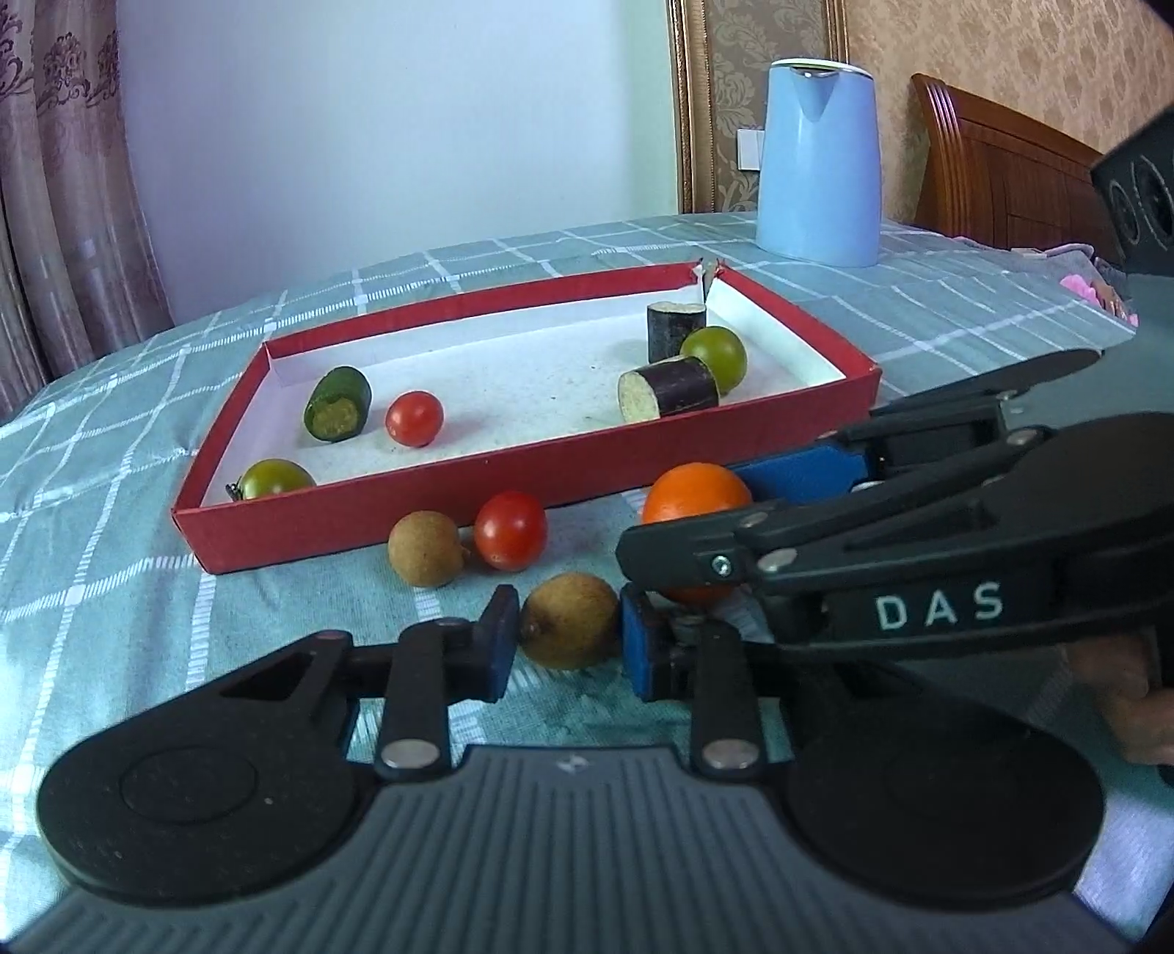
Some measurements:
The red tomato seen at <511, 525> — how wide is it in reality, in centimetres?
~2.4 centimetres
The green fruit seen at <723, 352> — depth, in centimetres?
~26.5 centimetres
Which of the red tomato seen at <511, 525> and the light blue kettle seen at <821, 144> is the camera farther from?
The light blue kettle
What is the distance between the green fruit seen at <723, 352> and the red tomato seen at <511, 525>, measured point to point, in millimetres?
~150 millimetres
